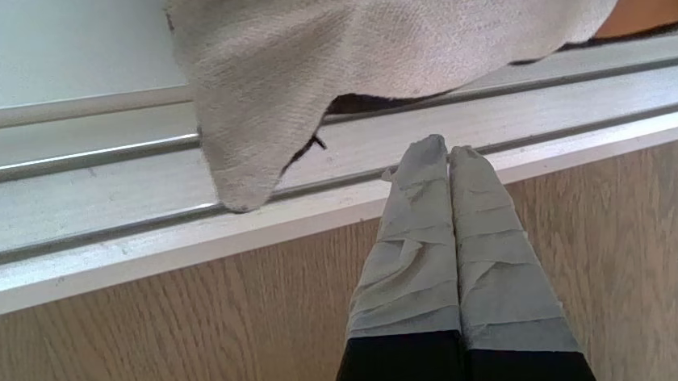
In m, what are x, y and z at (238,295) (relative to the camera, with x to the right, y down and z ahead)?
(-0.074, 0.078, 0.405)

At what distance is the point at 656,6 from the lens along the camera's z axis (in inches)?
11.64

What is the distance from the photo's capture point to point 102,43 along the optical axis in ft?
0.906

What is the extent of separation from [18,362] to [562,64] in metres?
0.434

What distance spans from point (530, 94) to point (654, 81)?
0.144 m

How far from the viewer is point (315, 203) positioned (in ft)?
1.147

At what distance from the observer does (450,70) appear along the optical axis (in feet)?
0.733

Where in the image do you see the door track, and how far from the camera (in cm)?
(118, 205), 30.1 cm

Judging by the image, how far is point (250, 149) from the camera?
206 millimetres

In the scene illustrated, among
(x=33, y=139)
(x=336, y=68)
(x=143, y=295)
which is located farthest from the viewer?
(x=143, y=295)

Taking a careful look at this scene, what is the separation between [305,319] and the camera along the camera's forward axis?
0.430 metres

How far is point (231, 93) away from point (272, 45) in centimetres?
2.5

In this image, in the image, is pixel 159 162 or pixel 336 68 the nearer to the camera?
pixel 336 68

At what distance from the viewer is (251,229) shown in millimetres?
342

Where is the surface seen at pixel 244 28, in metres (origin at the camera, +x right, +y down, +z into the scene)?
(-0.034, -0.058, 0.193)

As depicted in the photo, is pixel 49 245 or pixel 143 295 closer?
pixel 49 245

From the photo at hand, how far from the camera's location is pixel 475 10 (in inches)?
8.28

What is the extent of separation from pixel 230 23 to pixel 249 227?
16.8cm
